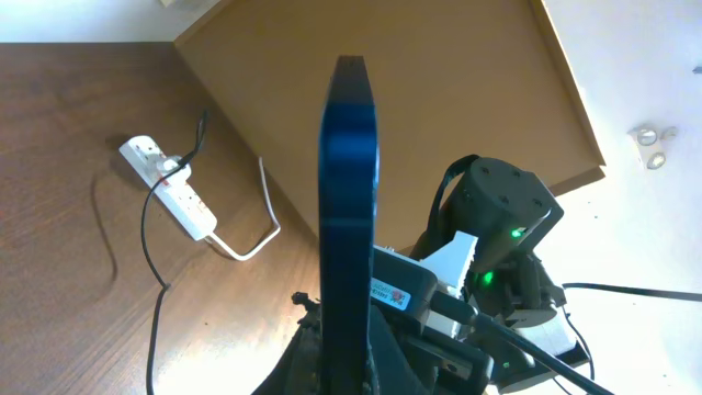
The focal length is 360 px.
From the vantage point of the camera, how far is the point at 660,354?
188.9 cm

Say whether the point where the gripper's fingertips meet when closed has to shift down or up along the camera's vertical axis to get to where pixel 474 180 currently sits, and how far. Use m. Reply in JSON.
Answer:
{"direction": "up", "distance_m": 0.044}

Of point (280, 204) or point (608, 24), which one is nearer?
point (280, 204)

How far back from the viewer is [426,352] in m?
0.194

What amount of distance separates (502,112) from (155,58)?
839 mm

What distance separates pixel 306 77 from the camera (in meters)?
0.920

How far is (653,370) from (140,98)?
2661 mm

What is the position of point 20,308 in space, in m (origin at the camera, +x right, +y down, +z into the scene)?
(-0.353, 0.118, 0.376)

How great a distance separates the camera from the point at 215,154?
2.750 feet

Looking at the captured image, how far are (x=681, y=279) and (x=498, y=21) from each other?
6.243 ft

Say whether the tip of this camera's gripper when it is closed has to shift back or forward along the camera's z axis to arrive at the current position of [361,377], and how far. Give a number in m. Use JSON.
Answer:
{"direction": "back", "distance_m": 0.026}

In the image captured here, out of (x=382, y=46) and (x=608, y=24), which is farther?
(x=608, y=24)

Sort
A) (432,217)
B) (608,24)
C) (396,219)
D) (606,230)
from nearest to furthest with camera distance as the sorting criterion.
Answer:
(432,217)
(396,219)
(608,24)
(606,230)

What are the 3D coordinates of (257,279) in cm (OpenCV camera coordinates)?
(-19.8, 17.1, 74.8)

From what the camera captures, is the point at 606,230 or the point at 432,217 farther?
the point at 606,230

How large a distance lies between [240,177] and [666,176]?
1.928 meters

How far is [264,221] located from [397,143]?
39.6 cm

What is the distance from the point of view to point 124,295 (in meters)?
0.480

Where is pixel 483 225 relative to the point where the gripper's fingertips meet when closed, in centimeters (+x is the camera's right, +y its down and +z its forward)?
(8.1, -1.7, 12.2)

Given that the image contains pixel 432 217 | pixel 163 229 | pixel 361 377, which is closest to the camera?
pixel 361 377

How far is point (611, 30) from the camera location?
1.493 m

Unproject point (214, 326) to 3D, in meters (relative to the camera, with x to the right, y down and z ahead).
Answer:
(-0.228, 0.213, 0.589)

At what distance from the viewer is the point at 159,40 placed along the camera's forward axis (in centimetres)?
86.3

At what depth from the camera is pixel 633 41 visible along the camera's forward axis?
1499mm

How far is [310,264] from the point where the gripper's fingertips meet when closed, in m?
0.912

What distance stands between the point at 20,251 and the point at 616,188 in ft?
6.966

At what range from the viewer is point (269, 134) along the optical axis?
39.04 inches
